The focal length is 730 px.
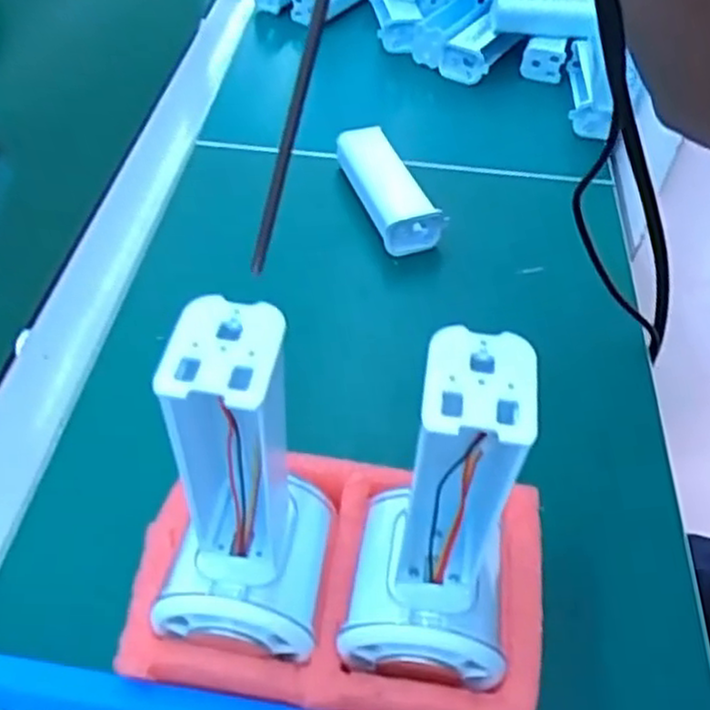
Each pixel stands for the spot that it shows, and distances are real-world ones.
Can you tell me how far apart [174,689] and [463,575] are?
4.27 inches

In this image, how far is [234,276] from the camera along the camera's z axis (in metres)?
0.529

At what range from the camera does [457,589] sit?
234mm

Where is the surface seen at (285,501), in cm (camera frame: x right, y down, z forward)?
(-2.5, 5.3, 26.1)

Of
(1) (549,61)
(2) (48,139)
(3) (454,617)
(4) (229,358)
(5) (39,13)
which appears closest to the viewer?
(4) (229,358)

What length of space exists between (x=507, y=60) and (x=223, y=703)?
22.21 inches

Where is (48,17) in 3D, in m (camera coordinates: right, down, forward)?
(-0.725, -0.797, 1.721)

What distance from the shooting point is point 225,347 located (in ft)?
0.571

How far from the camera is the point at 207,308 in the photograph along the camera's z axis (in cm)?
18.1

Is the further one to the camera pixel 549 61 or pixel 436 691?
pixel 549 61

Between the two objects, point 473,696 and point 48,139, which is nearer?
point 473,696

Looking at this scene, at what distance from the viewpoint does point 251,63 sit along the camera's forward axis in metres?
0.663

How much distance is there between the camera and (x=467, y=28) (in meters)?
0.604

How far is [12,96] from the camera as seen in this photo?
6.029ft

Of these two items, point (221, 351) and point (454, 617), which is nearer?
point (221, 351)

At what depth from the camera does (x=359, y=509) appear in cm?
28.0

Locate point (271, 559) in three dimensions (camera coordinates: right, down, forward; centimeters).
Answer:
(-2.8, 6.8, 24.0)

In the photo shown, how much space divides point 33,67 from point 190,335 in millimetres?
1927

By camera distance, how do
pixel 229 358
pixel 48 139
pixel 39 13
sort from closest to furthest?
1. pixel 229 358
2. pixel 39 13
3. pixel 48 139

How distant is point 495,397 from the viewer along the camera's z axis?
16.9cm

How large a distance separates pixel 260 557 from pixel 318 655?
0.041 meters

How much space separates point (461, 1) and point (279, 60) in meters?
0.171

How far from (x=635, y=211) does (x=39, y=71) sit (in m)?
1.791
